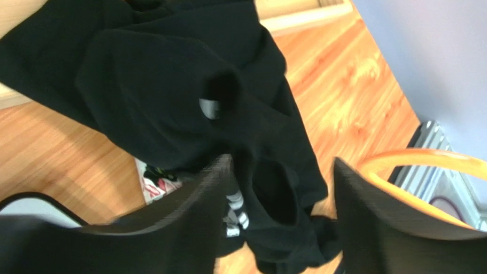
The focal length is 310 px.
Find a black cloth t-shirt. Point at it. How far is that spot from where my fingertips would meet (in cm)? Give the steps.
Where the fingertips would meet: pixel (280, 162), depth ≈ 14.9 cm
Black cloth t-shirt: pixel (120, 61), depth ≈ 22.1 cm
Forward = object depth − fingertip depth = 22.1 − 14.9 = 7.2 cm
Right of the fingertips ≈ -11.7 cm
Down from the fingertips ≈ -6.5 cm
Straight-line distance = √(forward² + right² + down²) = √(7.2² + (-11.7)² + (-6.5)²) = 15.2 cm
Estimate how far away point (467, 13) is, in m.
0.502
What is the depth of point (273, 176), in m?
0.294
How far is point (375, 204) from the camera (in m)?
0.088
